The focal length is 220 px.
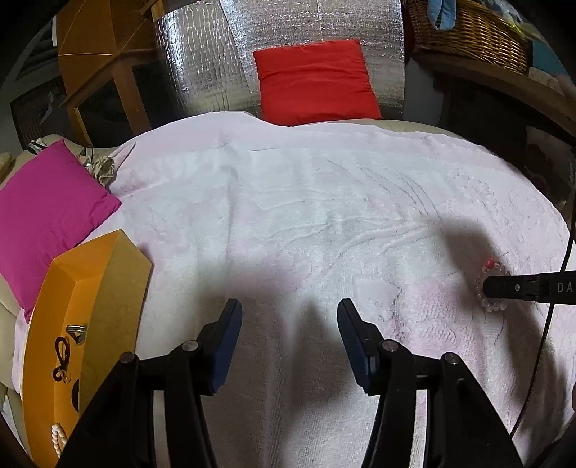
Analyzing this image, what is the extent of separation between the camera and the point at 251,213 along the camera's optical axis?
26.4 cm

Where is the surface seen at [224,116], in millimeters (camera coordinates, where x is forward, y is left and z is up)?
(495, 166, 346)

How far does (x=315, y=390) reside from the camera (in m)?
0.128

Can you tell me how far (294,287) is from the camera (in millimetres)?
187

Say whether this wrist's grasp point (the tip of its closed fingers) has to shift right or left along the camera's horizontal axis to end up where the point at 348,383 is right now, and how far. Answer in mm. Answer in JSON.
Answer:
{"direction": "right", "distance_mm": 42}

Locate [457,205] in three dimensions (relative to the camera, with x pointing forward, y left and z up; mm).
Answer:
(223, -221, 55)

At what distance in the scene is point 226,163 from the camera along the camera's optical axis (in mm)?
393

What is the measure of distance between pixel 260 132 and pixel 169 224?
31.1 centimetres

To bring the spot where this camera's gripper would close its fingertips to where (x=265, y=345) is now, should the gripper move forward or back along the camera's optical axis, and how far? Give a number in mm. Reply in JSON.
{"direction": "forward", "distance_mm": 26}

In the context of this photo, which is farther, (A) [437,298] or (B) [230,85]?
(B) [230,85]

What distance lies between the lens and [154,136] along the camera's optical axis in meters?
0.485

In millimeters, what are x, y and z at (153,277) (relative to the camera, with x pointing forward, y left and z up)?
(223, 156, -34)

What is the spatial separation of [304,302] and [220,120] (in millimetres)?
514

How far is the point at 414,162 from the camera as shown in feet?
0.989

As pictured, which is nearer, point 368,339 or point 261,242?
point 368,339

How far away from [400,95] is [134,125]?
111.7 centimetres

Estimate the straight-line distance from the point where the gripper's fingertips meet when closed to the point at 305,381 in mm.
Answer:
60

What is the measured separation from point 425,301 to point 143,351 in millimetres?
259

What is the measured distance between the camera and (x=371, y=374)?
67 mm

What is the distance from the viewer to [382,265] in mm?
184

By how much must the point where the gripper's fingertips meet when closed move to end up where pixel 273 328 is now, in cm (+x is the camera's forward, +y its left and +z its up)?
(3.4, 1.1, -2.9)

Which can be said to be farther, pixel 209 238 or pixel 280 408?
pixel 209 238

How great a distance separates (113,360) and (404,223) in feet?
1.037

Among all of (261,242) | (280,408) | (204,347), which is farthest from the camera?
(261,242)

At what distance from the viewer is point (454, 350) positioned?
12.1cm

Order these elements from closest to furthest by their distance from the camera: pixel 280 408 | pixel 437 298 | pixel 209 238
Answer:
pixel 280 408, pixel 437 298, pixel 209 238

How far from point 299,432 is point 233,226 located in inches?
8.61
